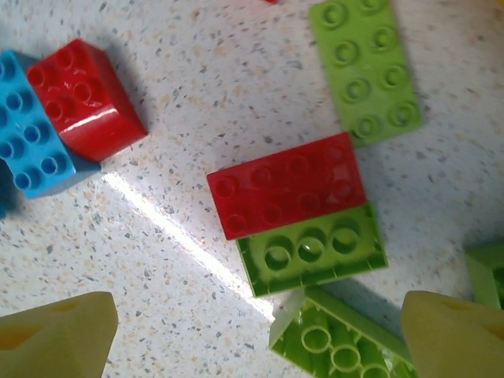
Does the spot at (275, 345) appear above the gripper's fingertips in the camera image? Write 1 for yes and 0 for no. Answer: 0
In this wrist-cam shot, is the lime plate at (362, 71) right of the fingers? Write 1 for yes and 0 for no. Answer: 1
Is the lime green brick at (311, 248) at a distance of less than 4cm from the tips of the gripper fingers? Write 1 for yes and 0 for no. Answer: 0
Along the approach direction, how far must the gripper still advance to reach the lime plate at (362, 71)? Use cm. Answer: about 7.1cm
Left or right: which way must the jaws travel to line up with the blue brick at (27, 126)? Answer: left
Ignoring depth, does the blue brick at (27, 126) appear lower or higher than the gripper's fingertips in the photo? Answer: higher
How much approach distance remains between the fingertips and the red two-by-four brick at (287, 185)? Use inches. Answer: about 2.0in
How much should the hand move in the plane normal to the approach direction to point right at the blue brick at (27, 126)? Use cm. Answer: 10.4cm left, 3.8cm up
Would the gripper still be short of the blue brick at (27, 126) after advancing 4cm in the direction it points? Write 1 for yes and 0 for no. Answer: 1
